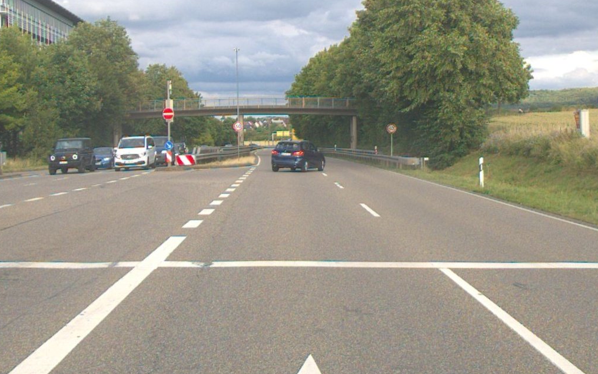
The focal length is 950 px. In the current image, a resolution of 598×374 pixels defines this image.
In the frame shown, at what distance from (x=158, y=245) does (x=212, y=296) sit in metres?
4.89

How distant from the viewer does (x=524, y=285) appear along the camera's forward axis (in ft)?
33.5

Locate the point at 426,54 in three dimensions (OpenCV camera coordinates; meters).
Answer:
(7.06, -6.98, 52.30)

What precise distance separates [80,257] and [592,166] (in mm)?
23241

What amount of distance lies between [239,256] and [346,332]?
5118 millimetres

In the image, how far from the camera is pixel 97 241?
1469 cm

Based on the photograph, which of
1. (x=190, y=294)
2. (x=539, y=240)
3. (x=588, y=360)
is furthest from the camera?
(x=539, y=240)

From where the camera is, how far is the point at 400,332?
25.0 feet

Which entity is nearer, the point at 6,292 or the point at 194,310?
the point at 194,310

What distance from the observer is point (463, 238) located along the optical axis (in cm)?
1511

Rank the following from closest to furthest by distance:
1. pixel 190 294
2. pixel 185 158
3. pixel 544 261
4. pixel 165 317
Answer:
1. pixel 165 317
2. pixel 190 294
3. pixel 544 261
4. pixel 185 158

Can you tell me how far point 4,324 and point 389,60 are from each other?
155ft

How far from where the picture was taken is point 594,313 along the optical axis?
862cm

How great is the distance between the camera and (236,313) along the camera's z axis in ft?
27.8

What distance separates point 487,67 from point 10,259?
4477cm

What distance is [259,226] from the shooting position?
17.1 metres

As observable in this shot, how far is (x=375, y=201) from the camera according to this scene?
24671mm

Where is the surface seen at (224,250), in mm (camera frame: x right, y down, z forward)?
(-1034, 838, 13303)

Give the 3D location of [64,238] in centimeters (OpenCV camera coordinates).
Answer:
(-371, 78, 1512)

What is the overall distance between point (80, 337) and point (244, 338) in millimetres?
1280

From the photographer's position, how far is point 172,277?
10756mm

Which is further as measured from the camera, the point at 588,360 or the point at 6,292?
the point at 6,292

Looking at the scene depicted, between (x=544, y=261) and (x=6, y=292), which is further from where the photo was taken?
(x=544, y=261)
